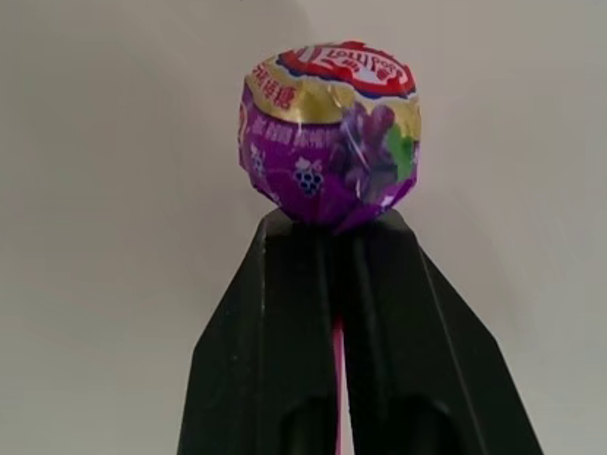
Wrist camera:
**Planning a pinch grasp on the purple lollipop at (331,139): how wide is it in mm? Leave out the unit.**
26

**what depth is the purple lollipop at (331,139) at
Measure in mm. Leave out the unit.**
76

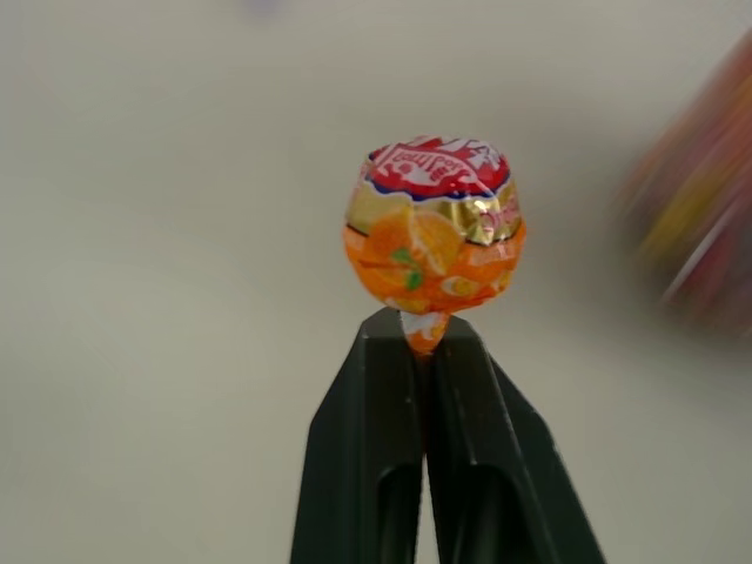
**Planning a pinch grasp on the orange lollipop at (432,235): how wide is it in mm? Leave out the unit.**
32

**what depth is the orange lollipop at (432,235) at
Measure in mm. Leave out the unit.**
69

